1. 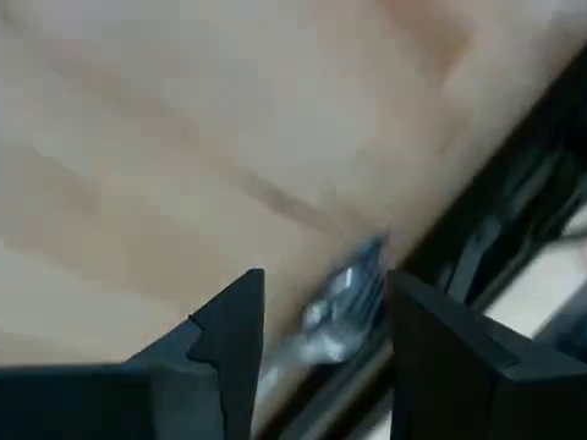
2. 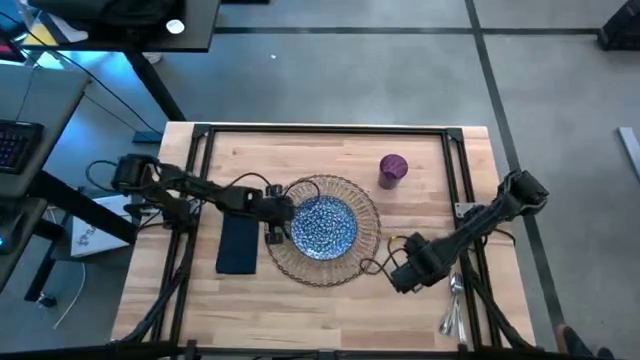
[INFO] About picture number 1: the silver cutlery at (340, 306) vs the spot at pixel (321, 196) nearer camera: spot at pixel (321, 196)
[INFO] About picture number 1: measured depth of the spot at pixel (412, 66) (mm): 186
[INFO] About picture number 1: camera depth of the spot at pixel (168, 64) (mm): 153
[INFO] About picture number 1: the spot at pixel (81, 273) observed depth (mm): 182
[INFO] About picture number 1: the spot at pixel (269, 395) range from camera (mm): 260
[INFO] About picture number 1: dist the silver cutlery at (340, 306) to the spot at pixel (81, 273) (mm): 142
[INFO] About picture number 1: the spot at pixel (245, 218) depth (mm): 197
